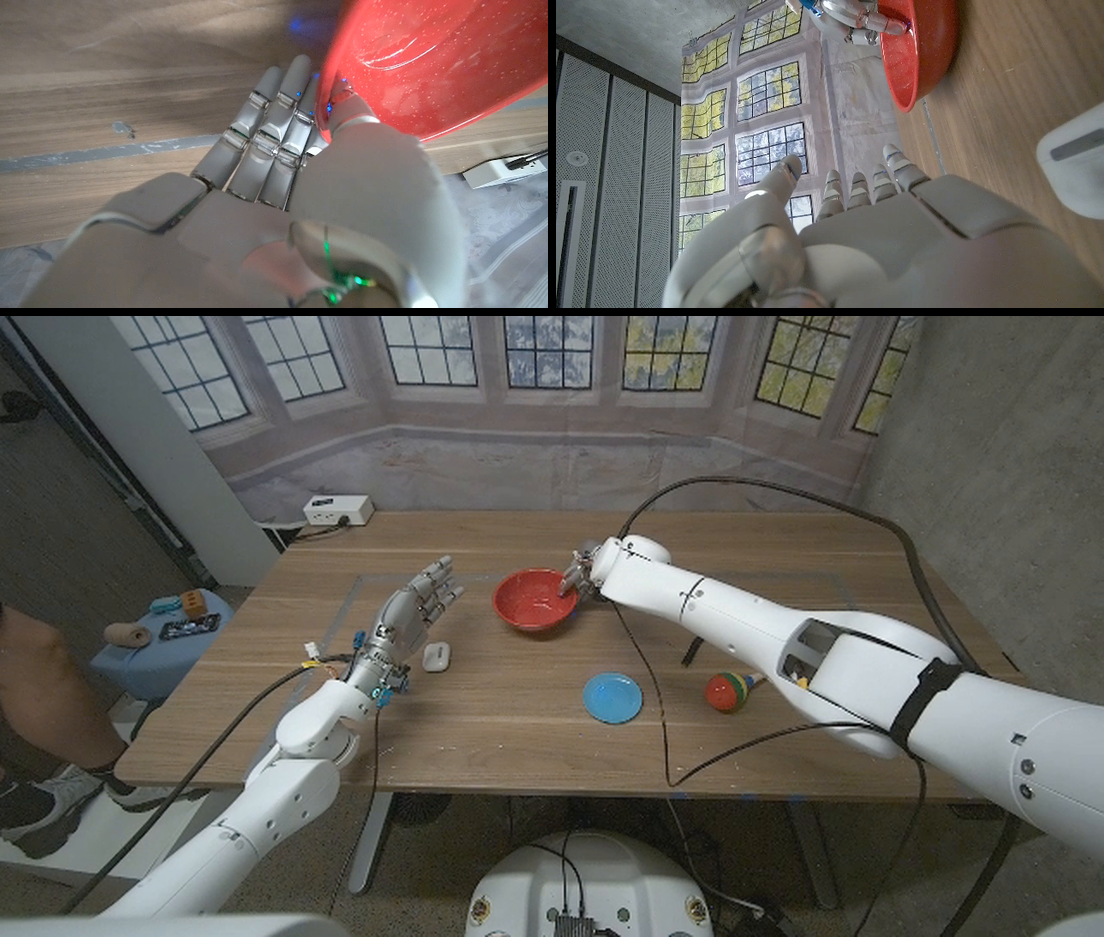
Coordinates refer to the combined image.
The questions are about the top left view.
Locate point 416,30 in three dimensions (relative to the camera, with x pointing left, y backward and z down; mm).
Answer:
(-88, -120, -76)

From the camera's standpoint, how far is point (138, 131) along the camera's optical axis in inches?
6.60

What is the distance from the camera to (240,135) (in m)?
0.109

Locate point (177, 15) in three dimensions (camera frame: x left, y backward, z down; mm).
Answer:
(54, -102, -72)

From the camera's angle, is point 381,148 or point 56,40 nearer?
point 381,148

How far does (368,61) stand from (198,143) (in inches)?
6.53

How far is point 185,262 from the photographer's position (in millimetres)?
52

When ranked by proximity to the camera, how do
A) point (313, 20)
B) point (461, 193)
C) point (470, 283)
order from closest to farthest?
point (313, 20) → point (470, 283) → point (461, 193)

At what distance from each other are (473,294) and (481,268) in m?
0.058

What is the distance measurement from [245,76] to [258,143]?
0.197ft

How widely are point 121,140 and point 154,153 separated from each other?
0.029 m

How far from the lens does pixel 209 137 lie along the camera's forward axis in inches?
7.56

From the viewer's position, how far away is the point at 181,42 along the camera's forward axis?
0.113 m

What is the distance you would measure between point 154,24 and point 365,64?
0.429 feet

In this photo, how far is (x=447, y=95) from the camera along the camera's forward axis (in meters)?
0.133

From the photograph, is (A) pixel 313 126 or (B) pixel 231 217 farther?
(A) pixel 313 126

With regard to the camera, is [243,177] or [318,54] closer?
[243,177]

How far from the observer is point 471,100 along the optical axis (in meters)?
0.128

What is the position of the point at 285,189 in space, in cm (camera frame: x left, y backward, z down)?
(-0.5, -10.9, 1.5)

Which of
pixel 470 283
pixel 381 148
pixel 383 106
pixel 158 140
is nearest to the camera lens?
pixel 381 148

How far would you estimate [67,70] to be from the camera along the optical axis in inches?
4.54

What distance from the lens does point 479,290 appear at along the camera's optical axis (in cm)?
38.2

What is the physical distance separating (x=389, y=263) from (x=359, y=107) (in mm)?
62
